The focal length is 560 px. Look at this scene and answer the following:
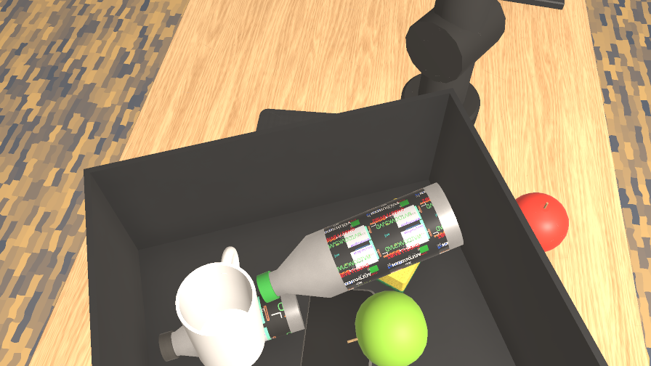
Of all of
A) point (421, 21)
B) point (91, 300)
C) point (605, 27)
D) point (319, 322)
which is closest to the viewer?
point (91, 300)

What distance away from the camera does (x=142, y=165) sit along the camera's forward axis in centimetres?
57.8

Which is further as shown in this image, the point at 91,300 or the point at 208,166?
the point at 208,166

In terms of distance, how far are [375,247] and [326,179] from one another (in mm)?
170

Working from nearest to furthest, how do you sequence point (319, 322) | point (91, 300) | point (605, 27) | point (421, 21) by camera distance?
point (91, 300) < point (319, 322) < point (421, 21) < point (605, 27)

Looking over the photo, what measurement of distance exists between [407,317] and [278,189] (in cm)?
24.3

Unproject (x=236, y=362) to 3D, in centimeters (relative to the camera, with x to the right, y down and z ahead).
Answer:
(-8.5, 17.1, 53.6)

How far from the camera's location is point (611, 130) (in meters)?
1.863

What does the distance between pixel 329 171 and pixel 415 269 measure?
0.506 ft

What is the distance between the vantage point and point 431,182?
748 millimetres

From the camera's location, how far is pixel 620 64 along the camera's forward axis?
6.678 ft

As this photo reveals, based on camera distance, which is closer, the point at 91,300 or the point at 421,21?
the point at 91,300

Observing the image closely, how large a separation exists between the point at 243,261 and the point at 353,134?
0.209 metres

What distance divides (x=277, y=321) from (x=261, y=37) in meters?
0.511

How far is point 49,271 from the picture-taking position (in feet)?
5.244

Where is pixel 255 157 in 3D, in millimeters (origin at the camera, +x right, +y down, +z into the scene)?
(-77, -28, 617)

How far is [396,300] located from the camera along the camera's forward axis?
0.519m

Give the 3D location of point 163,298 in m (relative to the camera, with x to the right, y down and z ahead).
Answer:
(-0.191, 0.136, 0.666)

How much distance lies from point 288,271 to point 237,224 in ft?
0.579

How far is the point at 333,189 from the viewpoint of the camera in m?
0.713

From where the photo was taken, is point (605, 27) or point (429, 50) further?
point (605, 27)

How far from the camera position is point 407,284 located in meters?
0.663

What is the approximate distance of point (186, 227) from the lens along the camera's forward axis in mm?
692
